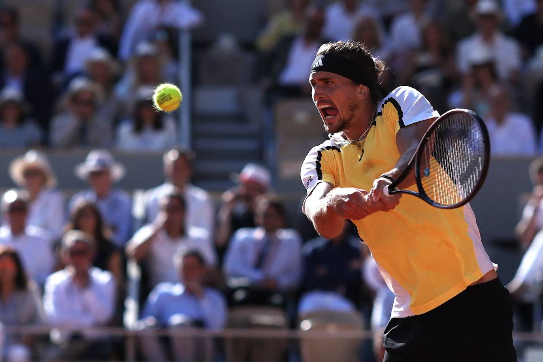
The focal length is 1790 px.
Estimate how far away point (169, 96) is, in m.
8.859
